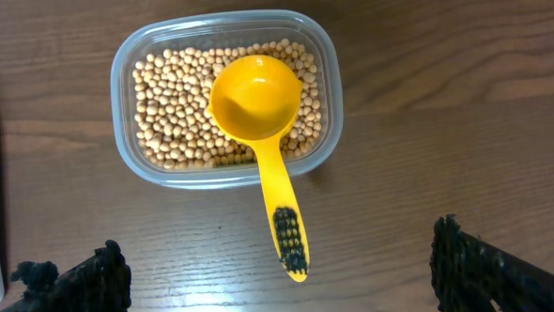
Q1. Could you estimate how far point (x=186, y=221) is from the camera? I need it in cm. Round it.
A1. It's about 28cm away.

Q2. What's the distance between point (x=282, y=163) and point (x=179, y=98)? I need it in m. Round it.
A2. Just about 0.10m.

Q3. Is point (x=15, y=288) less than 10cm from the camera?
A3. no

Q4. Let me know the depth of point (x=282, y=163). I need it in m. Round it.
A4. It's roughly 0.20m from the lens.

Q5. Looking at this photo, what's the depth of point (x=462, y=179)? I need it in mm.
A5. 287mm, roughly.

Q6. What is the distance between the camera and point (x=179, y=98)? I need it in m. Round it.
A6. It's roughly 0.23m from the lens.

